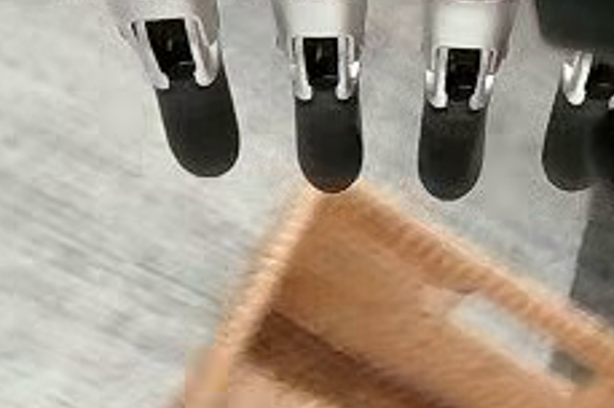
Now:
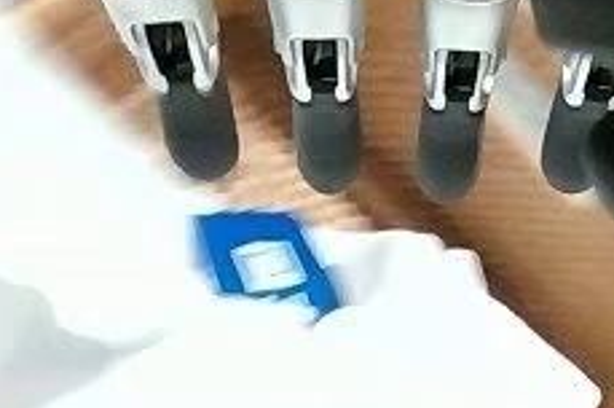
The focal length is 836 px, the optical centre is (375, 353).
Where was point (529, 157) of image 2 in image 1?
[534, 375]
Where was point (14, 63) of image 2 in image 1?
out of view
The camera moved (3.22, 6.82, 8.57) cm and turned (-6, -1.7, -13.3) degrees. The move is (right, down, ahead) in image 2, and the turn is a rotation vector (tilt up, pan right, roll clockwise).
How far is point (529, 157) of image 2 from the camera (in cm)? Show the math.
Match in image 1: (534, 375)
Lens distortion: small
Corrected for the turn = (534, 375) rotated by (6, 1.7, 13.3) degrees = (560, 327)
Parallax in y = 327 - 157 = 170 px
Pixels from centre = 327 - 353 = -26 px
Depth = (focal length * move down - pixels from centre * move ahead) / parallax = (836 * 6.82 - (-26) * 8.57) / 170 = (5701.52 - (-222.82)) / 170 = 5924.34 / 170 = 34.8 cm
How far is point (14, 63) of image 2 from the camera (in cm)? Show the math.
Match in image 1: out of view, so can't triangulate
Depth by eye: about 19.9 cm
